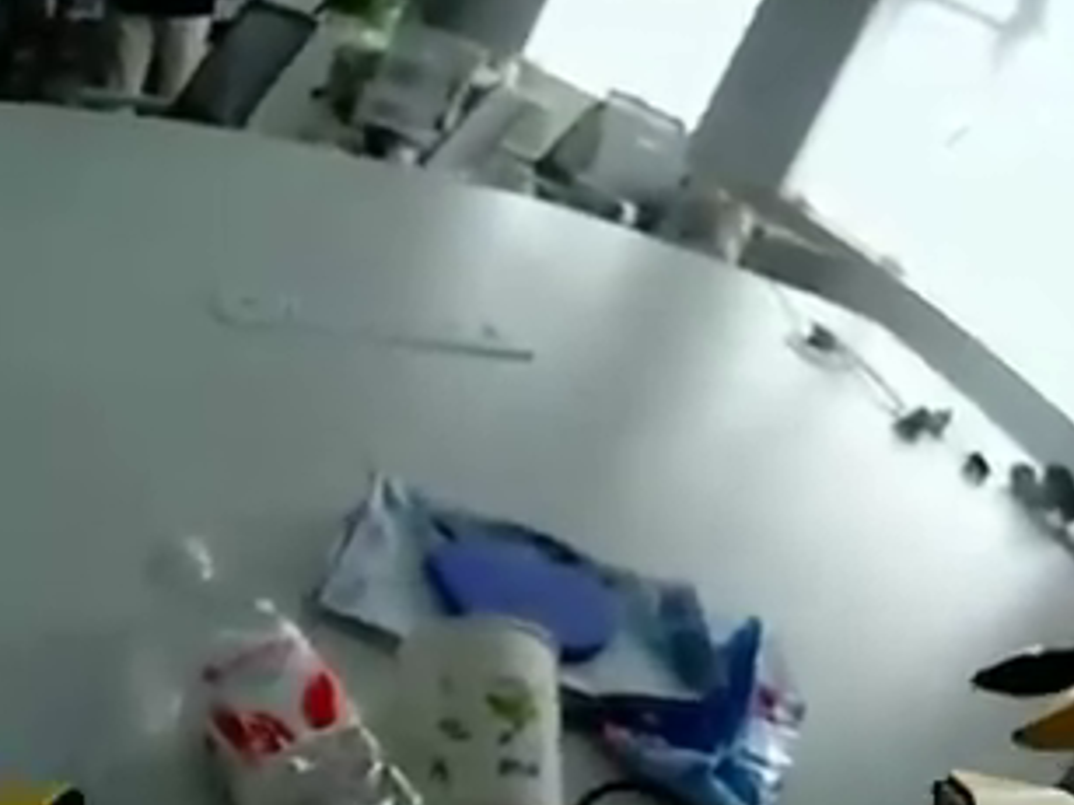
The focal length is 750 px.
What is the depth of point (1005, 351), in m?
2.030
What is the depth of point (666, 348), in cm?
87.6
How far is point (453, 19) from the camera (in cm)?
459.7
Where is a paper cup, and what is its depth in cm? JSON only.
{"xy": [474, 712], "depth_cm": 26.8}
